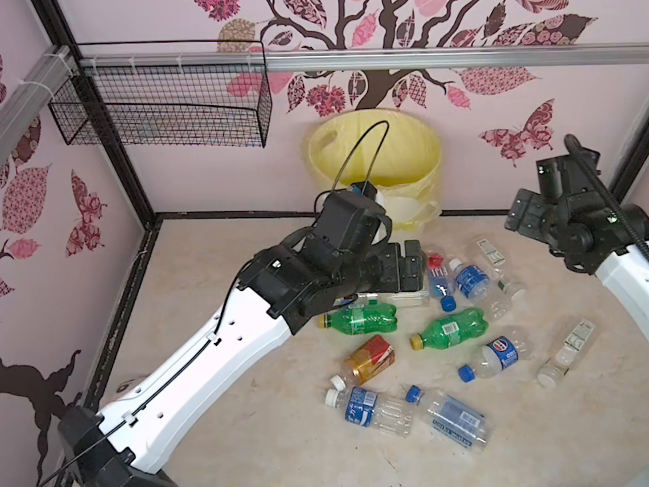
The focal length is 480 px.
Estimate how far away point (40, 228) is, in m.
0.849
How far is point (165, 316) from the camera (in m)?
1.047
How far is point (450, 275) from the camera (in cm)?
105.8
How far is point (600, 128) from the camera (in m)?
1.124
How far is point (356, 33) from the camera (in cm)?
92.9
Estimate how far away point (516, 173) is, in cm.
119.6
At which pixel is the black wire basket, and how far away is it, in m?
(210, 83), 0.943 m
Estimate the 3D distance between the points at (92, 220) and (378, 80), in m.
0.674
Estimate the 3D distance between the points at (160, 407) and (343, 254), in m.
0.233
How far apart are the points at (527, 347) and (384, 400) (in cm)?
30.7
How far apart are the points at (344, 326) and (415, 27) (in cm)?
59.8
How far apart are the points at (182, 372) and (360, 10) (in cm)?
74.1
